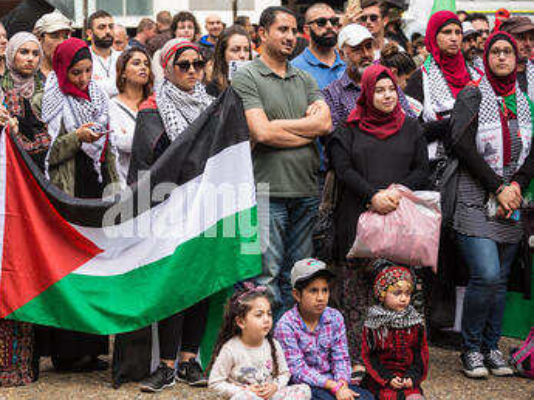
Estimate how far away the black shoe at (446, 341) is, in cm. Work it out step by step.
Opposite edges: (428, 336), (460, 343)
True size across the line of sight ≈ 23.6 cm
Size in the image = √((460 - 428)² + (343 - 336)²) = 33 px
Focal length ≈ 1040 px
Depth = focal length · true size / size in the image = 1040 · 23.6 / 33 = 743.8 cm
